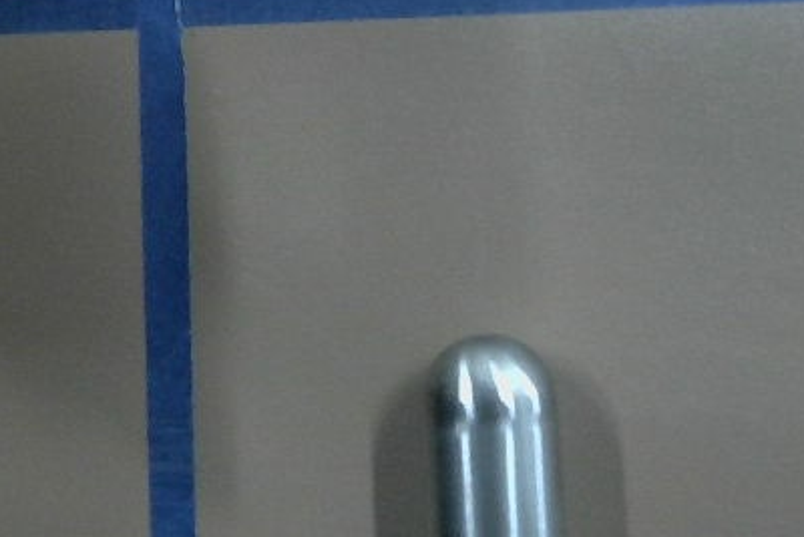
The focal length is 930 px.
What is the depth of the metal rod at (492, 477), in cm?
17.2
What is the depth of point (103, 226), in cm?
18.8
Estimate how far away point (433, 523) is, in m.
0.179
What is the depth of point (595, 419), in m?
0.176
